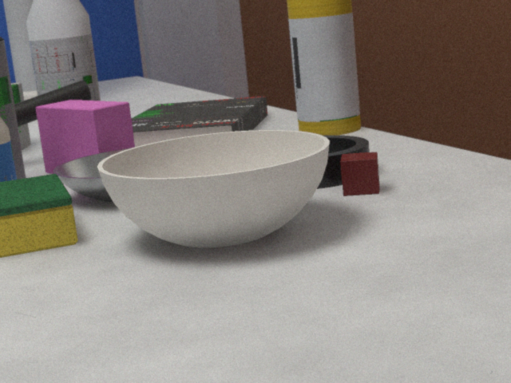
The book at pixel 198,118 — depth? [centimetres]
97.6 centimeters
Quick sanity check: the block at pixel 82,129 more than 44 centimeters out from the camera? (yes/no)
Yes
How far are the bowl at pixel 218,196 and the book at pixel 198,118 from each other? [centimetres]
44.6 centimeters
The point at 285,116 from the point at 177,321, distance? [centimetres]
64.1 centimeters
Figure out the depth difference between the point at 174,112 and the closer bowl at pixel 218,196
[centimetres]
49.7 centimeters
Camera-to-point at 299,118 range? [centimetres]
94.7 centimeters
